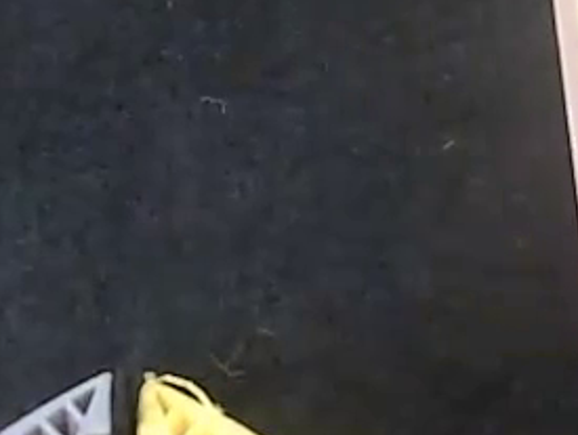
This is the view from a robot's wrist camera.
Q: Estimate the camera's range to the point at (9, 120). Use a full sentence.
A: Judging by eye, the point at (9, 120) is 13.8 cm from the camera.
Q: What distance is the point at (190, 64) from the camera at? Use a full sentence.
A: From the lens, the point at (190, 64) is about 14.2 cm away.
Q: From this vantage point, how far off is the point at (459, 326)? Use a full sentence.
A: From the viewpoint of this photo, the point at (459, 326) is 13.9 cm away.
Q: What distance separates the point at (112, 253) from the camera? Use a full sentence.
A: The point at (112, 253) sits 13.7 cm from the camera.
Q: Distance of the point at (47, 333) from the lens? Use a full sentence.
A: The range from the camera to the point at (47, 333) is 13.4 cm.
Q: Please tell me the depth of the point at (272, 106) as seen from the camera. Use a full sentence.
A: The point at (272, 106) lies at roughly 14.2 cm from the camera.
